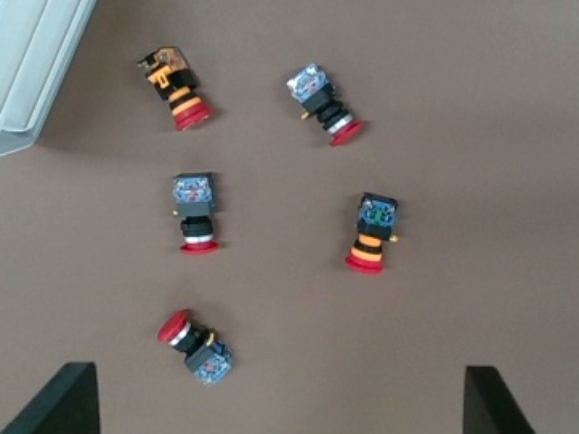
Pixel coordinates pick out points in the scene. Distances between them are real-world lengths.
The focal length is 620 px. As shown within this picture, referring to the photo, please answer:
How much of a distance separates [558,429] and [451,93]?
1.279 feet

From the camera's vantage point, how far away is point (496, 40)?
1.899 ft

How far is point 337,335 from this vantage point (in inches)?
26.30

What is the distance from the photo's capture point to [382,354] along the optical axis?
0.67 meters

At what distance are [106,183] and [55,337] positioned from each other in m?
0.18

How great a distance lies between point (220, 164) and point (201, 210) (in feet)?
0.17

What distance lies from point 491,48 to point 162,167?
1.131 feet

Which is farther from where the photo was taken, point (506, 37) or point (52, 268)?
point (52, 268)

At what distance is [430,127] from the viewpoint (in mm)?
604

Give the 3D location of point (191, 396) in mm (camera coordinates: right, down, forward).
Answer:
(-105, 193, 696)

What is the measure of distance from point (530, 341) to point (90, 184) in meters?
0.49

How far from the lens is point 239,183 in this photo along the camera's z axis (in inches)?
24.81

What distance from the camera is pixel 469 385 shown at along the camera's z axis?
5.75 inches

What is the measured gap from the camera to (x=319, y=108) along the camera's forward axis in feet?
1.91

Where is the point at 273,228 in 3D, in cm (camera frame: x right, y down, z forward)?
(-1.6, 1.0, 64.1)

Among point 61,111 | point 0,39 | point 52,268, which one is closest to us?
point 0,39

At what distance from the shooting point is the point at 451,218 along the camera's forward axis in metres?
0.63

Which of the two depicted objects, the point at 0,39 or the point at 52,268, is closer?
the point at 0,39

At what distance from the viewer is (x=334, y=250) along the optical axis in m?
0.64

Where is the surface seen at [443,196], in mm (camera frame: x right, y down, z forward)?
(156, -22, 622)

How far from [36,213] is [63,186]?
4.2 cm

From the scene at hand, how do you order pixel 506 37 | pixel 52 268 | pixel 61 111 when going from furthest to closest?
pixel 52 268 → pixel 61 111 → pixel 506 37
